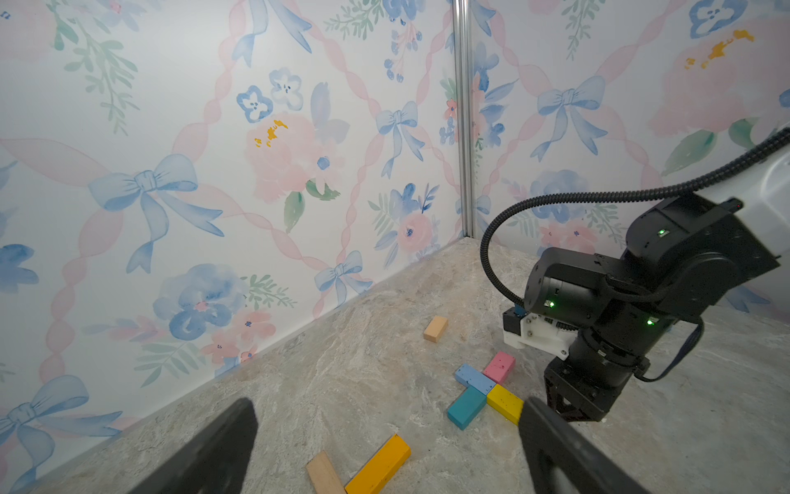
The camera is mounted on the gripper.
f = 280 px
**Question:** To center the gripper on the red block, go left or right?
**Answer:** Right

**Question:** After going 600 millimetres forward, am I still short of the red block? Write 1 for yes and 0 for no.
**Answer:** 0

